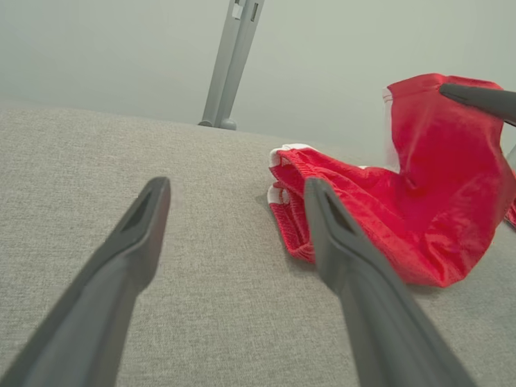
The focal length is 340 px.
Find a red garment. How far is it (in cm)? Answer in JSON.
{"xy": [428, 211], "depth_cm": 31.2}
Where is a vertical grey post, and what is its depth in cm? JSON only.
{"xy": [234, 37], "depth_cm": 70.5}
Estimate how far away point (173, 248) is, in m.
0.25
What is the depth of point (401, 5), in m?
0.74
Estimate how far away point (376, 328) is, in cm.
6.5
